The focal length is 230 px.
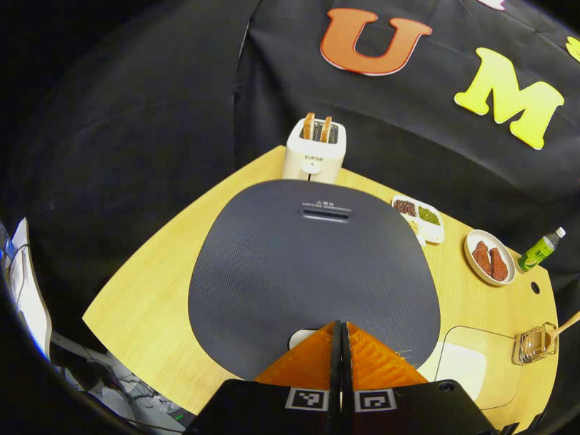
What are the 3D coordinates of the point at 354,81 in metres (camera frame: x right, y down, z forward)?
(0.158, -0.473, 0.557)

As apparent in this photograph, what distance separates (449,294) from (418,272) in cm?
30.5

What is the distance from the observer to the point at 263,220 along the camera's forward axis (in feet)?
0.689

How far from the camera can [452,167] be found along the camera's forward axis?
55.8 centimetres

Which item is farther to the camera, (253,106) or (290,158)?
(253,106)

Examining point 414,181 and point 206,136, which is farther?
point 206,136

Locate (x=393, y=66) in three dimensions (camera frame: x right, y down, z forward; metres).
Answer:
(0.250, -0.509, 0.475)

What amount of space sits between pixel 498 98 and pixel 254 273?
0.777 m

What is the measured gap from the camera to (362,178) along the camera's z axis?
63.6 cm

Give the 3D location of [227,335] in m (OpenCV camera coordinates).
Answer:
(-0.050, 0.090, 0.137)

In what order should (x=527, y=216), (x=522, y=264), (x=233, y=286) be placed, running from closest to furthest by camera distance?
(x=233, y=286) < (x=522, y=264) < (x=527, y=216)

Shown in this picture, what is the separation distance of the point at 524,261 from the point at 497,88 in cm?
61.8

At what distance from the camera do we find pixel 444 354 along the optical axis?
259mm

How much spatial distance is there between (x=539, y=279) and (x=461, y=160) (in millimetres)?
552

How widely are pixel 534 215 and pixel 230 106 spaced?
1192 mm

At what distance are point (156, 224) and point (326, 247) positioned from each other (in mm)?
892

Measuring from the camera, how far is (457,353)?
0.840 ft

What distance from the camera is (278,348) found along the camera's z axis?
0.132m

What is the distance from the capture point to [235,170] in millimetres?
934

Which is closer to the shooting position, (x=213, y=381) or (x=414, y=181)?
(x=213, y=381)

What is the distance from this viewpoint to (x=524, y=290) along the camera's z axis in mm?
354

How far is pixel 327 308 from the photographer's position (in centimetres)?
15.2

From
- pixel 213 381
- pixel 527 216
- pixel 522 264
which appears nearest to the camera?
pixel 213 381
